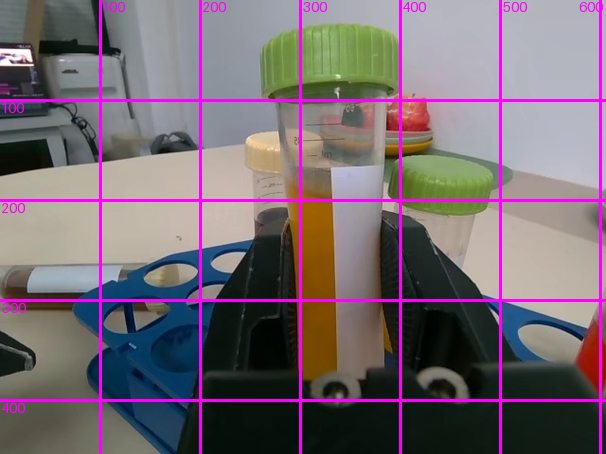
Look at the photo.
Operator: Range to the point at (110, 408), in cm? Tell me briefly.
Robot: 16.5 centimetres or so.
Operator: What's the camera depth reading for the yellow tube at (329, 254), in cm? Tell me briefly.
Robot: Estimated at 8.5 centimetres.
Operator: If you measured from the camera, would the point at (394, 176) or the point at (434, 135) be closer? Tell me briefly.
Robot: That would be the point at (394, 176).
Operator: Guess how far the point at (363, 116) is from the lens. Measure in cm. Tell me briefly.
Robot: 8.1 centimetres.
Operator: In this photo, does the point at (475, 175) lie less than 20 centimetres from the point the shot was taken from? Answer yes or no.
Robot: yes
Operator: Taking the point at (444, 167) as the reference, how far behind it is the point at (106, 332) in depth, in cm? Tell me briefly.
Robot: Approximately 2.7 centimetres.
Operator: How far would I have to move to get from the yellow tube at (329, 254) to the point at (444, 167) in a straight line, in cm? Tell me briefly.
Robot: The distance is about 5.7 centimetres.
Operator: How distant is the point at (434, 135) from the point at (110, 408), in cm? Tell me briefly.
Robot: Close to 65.7 centimetres.
